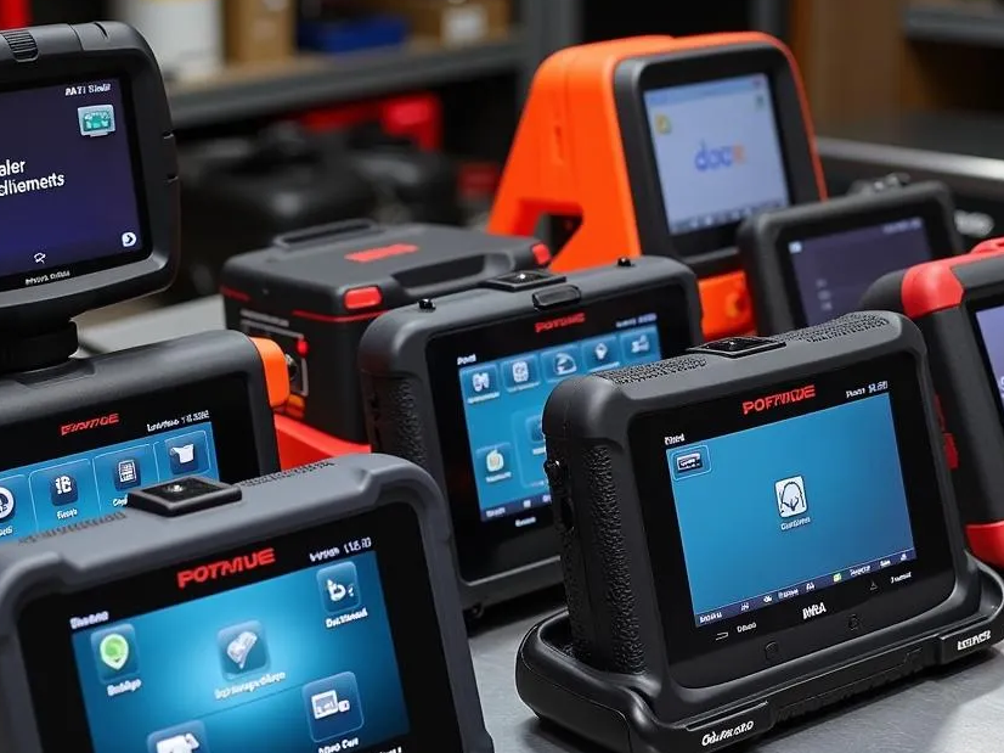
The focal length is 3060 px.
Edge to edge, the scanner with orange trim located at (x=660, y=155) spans 0.24 m.
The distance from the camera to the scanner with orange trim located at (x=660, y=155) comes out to 2.36 m.
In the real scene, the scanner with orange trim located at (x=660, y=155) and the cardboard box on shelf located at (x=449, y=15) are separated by 1.75 m, point to point.
